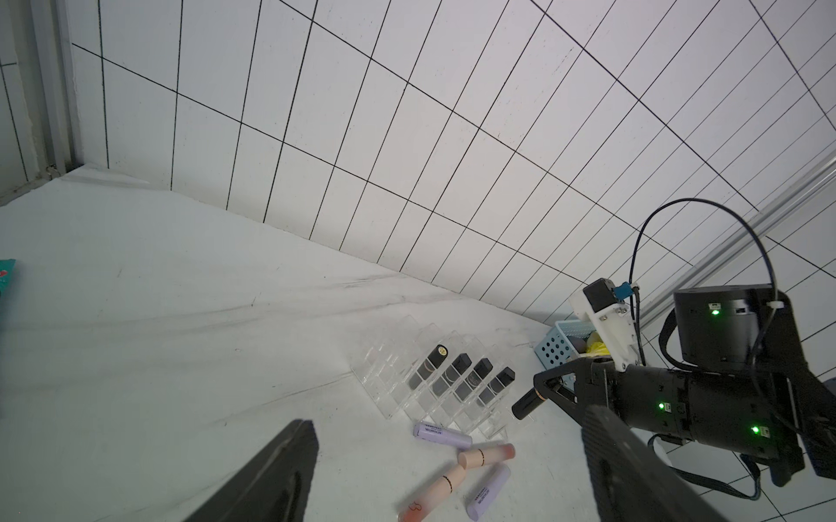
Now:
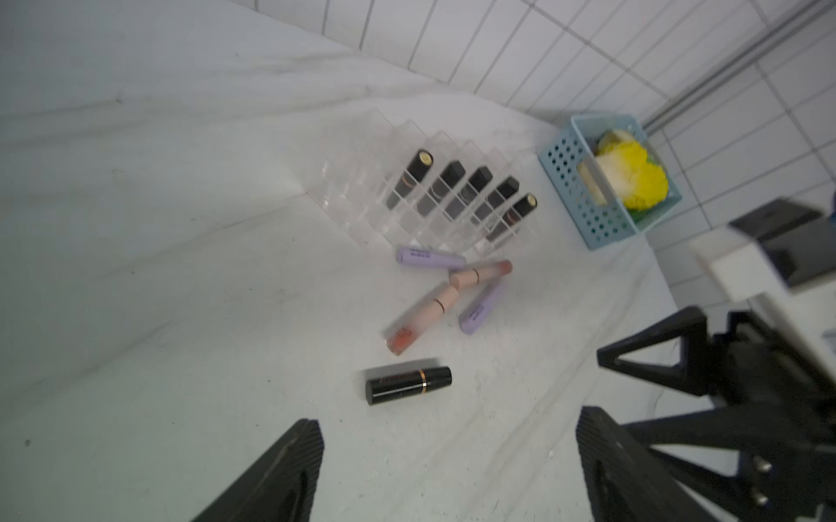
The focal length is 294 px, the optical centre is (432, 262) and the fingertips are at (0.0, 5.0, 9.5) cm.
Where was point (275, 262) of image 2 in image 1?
[320, 426]
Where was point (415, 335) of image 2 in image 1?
[425, 511]
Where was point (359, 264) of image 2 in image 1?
[382, 434]
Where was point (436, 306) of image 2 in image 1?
[445, 483]
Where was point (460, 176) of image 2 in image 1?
[467, 365]
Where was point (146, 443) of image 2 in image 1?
out of view
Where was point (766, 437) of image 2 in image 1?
out of view
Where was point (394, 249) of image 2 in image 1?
[412, 424]
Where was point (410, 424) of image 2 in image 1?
out of view
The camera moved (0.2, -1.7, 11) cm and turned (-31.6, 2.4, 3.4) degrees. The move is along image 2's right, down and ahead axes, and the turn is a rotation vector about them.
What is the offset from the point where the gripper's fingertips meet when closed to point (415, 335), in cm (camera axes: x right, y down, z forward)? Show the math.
Same point in image 1: (425, 511)
Lens distortion: small, but non-square pixels can throw off triangulation
Estimated depth ≈ 28.0 cm
Right of the camera ≈ -1.6 cm
Down from the camera ≈ 6.5 cm
From the fingertips = (right, down, depth) − fingertips = (-1.6, 6.5, 28.0) − (0.0, 5.0, 9.5) = (-1.6, 1.5, 18.5) cm
Is that point where the fingertips would close? no
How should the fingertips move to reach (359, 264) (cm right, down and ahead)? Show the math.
Same point in image 1: (382, 434)
Lens distortion: small
With the camera's turn undone = (382, 434) rotated by (31.6, -2.4, -3.4) degrees = (381, 259)
Parallax in x = 381 − 359 = 22 px
Pixels from centre = 381 − 432 = -51 px
Depth = (focal length × move right − pixels from centre × move ahead) / parallax = (294 × 0.2 − (-51) × 11) / 22 = (58.8 − (-561)) / 22 = 619.8 / 22 = 28.2 cm
Right of the camera = (x − centre x) × depth / focal length = (359 − 432) × 28.2 / 294 = -7.0 cm
Down from the camera = (y − centre y) × depth / focal length = (264 − 262) × 28.2 / 294 = 0.2 cm
From the fingertips = (right, down, depth) − fingertips = (-7.0, 0.2, 28.2) − (0.0, 5.0, 9.5) = (-7.0, -4.8, 18.7) cm
Is that point where the fingertips would close? no
